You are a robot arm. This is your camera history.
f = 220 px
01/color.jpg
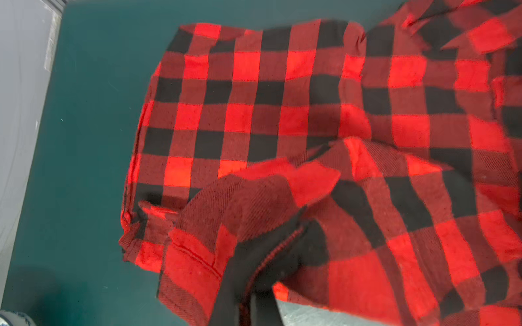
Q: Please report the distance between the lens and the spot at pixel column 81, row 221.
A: 31.6 centimetres
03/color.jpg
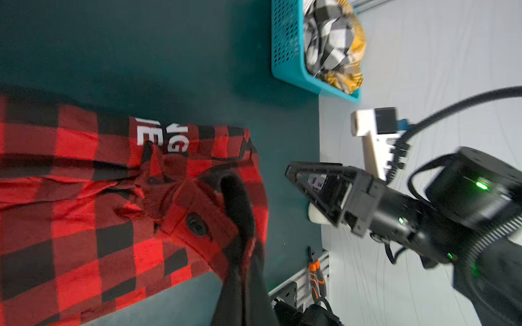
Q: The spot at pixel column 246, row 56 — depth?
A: 44.6 centimetres
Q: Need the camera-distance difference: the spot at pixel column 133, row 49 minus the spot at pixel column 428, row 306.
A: -30.7 centimetres
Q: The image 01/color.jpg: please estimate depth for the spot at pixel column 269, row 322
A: 6.7 centimetres
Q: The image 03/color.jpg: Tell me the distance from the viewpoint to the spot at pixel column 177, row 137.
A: 31.9 centimetres
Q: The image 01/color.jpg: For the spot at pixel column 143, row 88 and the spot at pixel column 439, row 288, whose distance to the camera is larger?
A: the spot at pixel column 143, row 88
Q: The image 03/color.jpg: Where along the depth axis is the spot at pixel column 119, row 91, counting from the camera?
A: 27.1 centimetres
